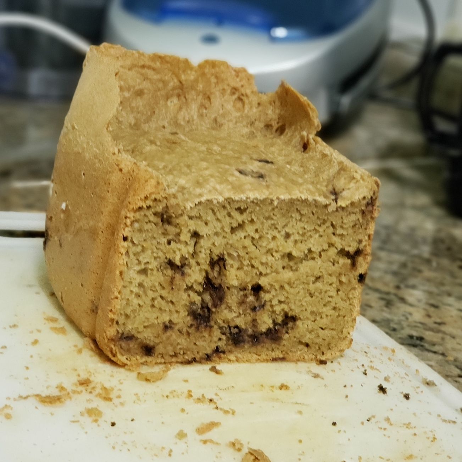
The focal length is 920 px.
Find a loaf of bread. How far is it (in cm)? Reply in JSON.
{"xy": [203, 217], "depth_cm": 42.2}
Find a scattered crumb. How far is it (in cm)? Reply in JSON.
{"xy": [53, 397], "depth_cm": 40.4}
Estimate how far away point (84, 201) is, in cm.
43.1
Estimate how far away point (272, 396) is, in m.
0.426
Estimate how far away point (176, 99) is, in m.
0.473
